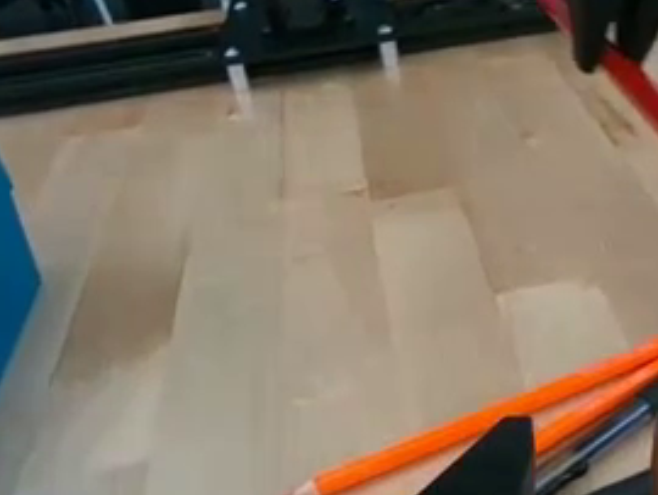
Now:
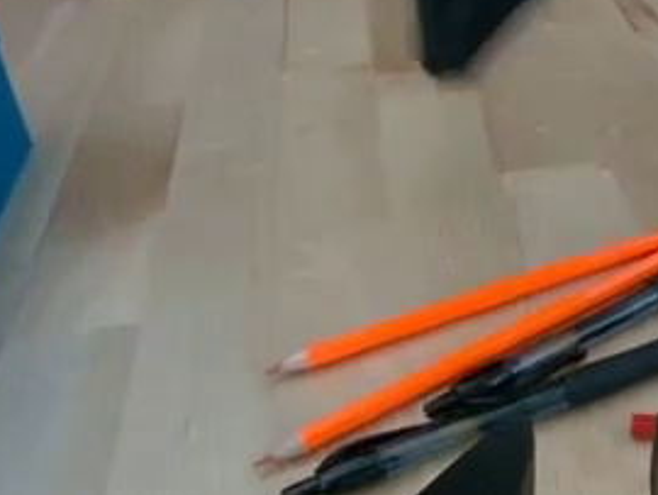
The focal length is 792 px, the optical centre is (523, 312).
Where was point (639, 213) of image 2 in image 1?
[629, 327]
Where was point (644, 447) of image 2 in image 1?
out of view
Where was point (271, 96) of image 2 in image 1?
[271, 225]
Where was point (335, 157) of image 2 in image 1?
[334, 283]
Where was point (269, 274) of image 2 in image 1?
[274, 404]
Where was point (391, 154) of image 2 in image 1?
[388, 279]
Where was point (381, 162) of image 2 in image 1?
[379, 286]
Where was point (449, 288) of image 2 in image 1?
[450, 412]
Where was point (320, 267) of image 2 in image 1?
[324, 395]
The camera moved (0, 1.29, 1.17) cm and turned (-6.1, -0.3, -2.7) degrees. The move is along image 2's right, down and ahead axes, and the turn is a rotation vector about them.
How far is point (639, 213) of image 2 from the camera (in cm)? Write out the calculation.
In image 1: (629, 327)
Lens distortion: small
With the camera's turn undone = (629, 327) rotated by (6.1, 0.3, 2.7) degrees = (635, 248)
Disparity in y = 248 - 213 = 35 px
Pixels from centre = 248 - 312 = -64 px
Depth = (focal length * move down - pixels from centre * move ahead) / disparity = (792 * 1.29 - (-64) * 1.17) / 35 = (1021.68 - (-74.88)) / 35 = 1096.56 / 35 = 31.3 cm
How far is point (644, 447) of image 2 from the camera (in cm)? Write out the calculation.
In image 1: out of view, so can't triangulate
Estimated depth: about 23.4 cm
